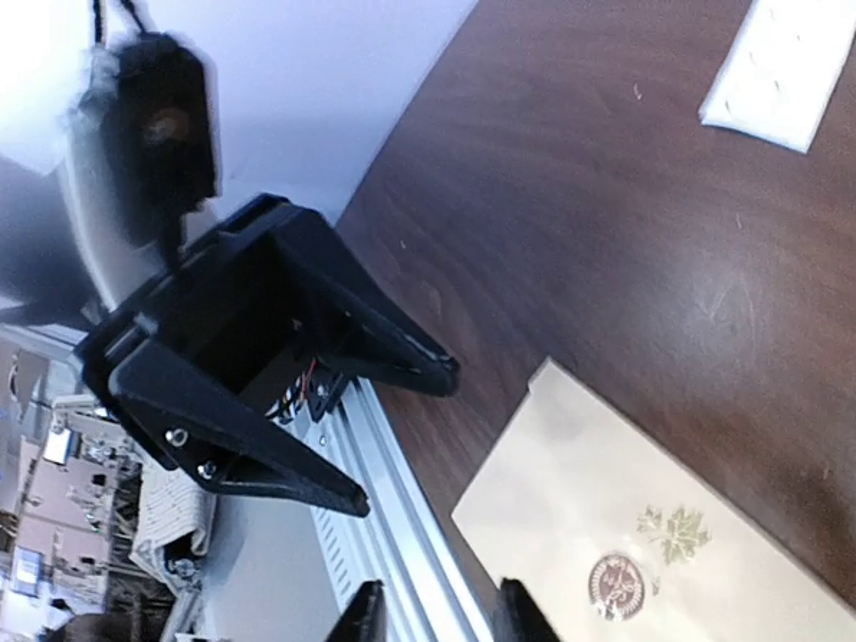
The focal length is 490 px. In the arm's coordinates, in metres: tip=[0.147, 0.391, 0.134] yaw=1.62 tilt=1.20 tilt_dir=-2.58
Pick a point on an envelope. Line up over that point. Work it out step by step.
Envelope: pixel (658, 583)
Where the gripper would land: (695, 577)
Offset right in the image: about -0.017 m
Offset up in the image: about 0.001 m
Image right, in the arm's axes = (cos(yaw), sin(yaw)) = (cos(1.62), sin(1.62)) = (-0.049, 0.999)
Image up, in the arm's axes = (-sin(yaw), cos(yaw)) = (-0.999, -0.049)
Move = offset right * image right + offset up * image up = -0.017 * (-0.049, 0.999) + 0.001 * (-0.999, -0.049) = (0.000, -0.017) m
Goal = tip + move = (0.147, 0.391) + (0.000, -0.017) = (0.147, 0.374) m
Distance to move = sqrt(0.000^2 + (-0.017)^2) = 0.017 m
Lined up to begin with (within 0.02 m)? 0.017 < 0.02, so yes
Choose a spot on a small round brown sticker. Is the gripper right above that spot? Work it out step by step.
Small round brown sticker: pixel (616, 582)
Where the gripper would land: (695, 577)
Offset right in the image: about -0.037 m
Offset up in the image: about 0.004 m
Image right, in the arm's axes = (cos(yaw), sin(yaw)) = (cos(1.62), sin(1.62)) = (-0.049, 0.999)
Image up, in the arm's axes = (-sin(yaw), cos(yaw)) = (-0.999, -0.049)
Move = offset right * image right + offset up * image up = -0.037 * (-0.049, 0.999) + 0.004 * (-0.999, -0.049) = (-0.002, -0.037) m
Goal = tip + move = (0.147, 0.391) + (-0.002, -0.037) = (0.145, 0.354) m
Distance to move = sqrt((-0.002)^2 + (-0.037)^2) = 0.037 m
Lined up (within 0.02 m)? 0.037 >= 0.02, so no
